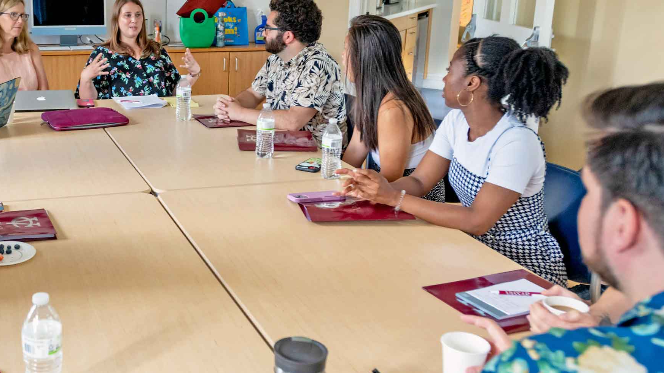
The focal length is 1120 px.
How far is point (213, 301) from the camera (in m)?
2.406
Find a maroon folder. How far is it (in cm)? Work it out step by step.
Location: (484, 282)
Edges: (423, 289), (551, 286)
Apparent size = √((551 − 423)² + (289 − 286)²) = 128 px
Actual size ≈ 27.9 cm
Depth = focal length × actual size / apparent size = 1120 × 27.9 / 128 = 244.1 cm
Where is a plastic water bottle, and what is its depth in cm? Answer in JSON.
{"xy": [42, 357], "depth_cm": 197.9}
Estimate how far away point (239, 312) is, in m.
2.350
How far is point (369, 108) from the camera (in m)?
3.535
